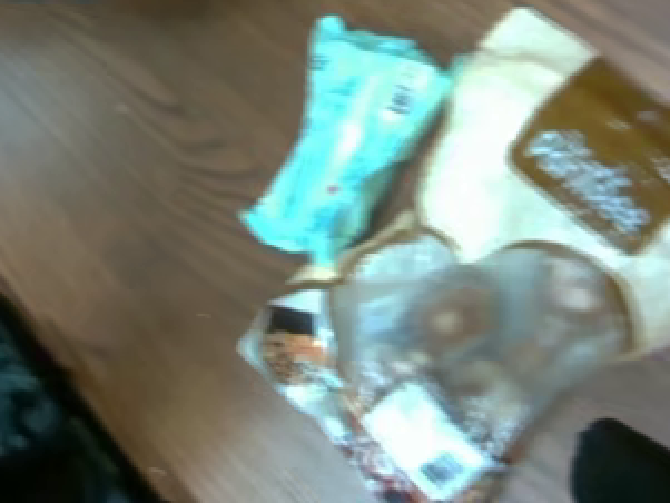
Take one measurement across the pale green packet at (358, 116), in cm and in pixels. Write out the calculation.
Physical size ≈ 11.4 cm
Edges: (306, 253), (390, 37)
Size in pixels = sqrt((390 - 306)^2 + (253 - 37)^2) = 232 px
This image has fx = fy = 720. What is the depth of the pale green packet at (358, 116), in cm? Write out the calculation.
Depth = focal length * physical size / size in pixels = 720 * 11.4 / 232 = 35.4 cm
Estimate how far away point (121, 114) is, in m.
0.48
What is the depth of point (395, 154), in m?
0.34
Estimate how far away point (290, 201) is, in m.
0.36
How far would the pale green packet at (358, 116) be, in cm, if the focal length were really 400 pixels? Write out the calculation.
Depth = focal length * physical size / size in pixels = 400 * 11.4 / 232 = 19.7 cm
